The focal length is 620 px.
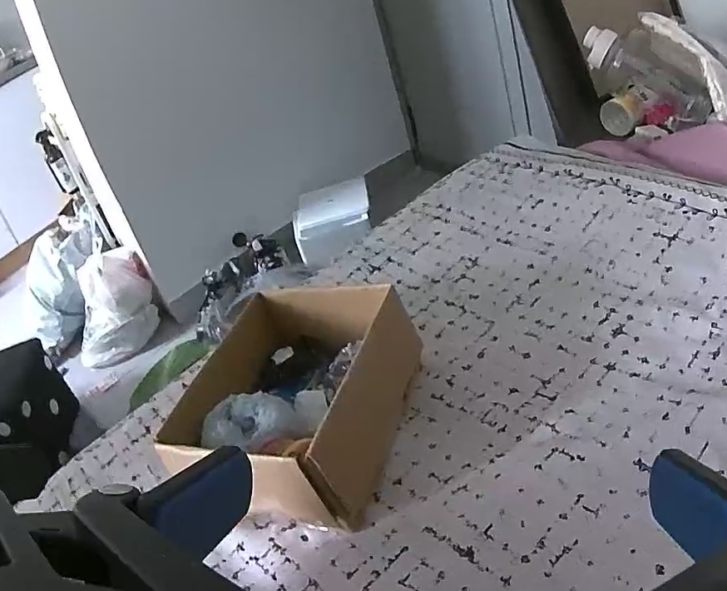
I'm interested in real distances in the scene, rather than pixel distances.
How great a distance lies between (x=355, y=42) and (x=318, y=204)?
0.50 meters

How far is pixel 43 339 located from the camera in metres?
1.66

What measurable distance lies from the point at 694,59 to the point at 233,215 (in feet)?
4.06

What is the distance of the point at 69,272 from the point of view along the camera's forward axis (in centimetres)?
160.8

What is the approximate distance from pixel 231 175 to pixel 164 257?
0.28m

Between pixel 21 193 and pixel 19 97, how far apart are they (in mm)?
400

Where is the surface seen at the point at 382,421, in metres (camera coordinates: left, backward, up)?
(-0.014, -0.498, -0.102)

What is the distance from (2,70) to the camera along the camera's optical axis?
7.045ft

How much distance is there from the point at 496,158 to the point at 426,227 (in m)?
0.18

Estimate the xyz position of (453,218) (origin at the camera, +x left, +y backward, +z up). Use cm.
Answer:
(-11.1, -76.3, 9.6)

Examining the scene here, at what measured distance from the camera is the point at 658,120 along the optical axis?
0.87 meters

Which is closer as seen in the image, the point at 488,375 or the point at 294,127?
the point at 488,375

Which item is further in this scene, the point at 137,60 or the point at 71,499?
the point at 137,60

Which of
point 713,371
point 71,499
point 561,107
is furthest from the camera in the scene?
point 561,107

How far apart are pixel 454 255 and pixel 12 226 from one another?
7.612 ft

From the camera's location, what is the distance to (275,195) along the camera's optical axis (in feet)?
5.68

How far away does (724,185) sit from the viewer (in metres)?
0.67

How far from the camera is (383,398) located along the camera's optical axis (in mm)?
504

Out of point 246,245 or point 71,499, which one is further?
point 246,245

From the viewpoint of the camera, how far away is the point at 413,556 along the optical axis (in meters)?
0.41

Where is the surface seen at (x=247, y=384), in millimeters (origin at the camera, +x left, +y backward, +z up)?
(111, -581, -83)

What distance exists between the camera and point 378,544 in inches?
17.18

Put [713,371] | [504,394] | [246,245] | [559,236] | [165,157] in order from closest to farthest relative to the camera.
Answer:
[713,371], [504,394], [559,236], [165,157], [246,245]
